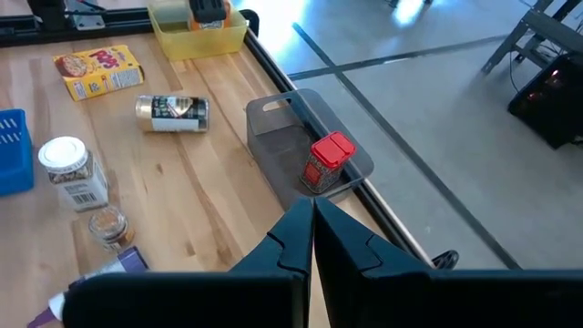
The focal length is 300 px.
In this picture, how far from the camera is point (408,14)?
3044 millimeters
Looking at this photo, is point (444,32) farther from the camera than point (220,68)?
yep
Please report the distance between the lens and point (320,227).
89 millimeters
